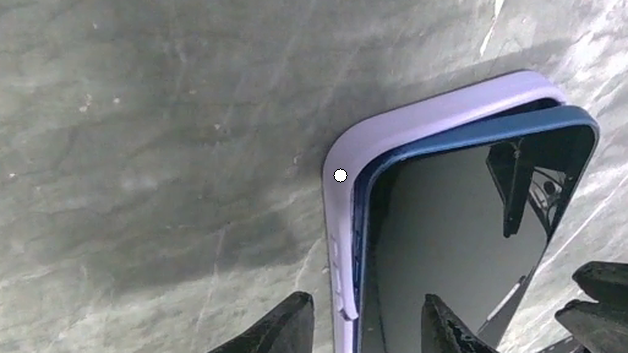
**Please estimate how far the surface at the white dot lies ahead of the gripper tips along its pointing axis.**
Around 0.6 in forward.

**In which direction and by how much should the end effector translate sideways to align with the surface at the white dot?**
Just about 0.2 in to the left.

